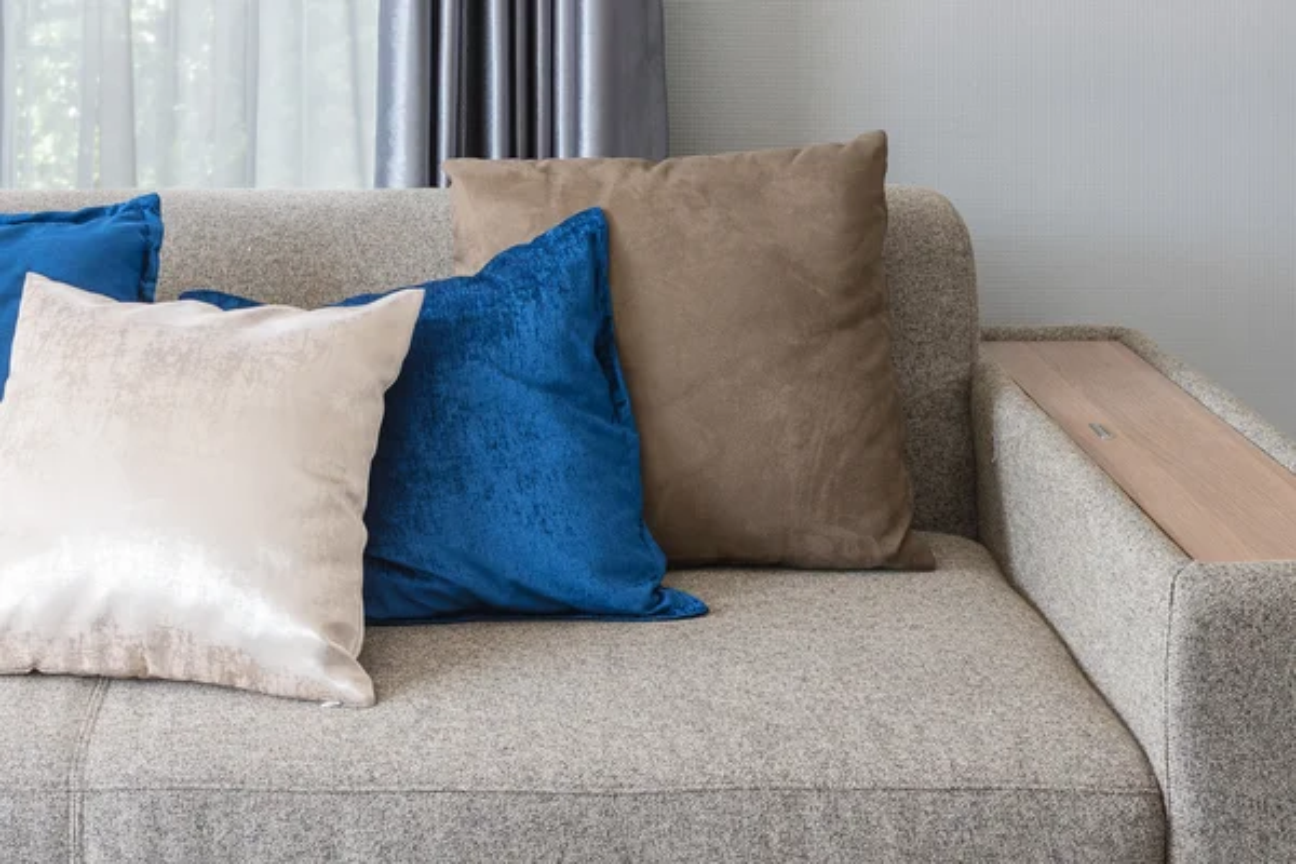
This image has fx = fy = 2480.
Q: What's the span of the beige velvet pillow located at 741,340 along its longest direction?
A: 0.54 metres
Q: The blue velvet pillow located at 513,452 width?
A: 0.39 metres
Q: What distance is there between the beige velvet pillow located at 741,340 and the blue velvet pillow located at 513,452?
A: 0.30 metres
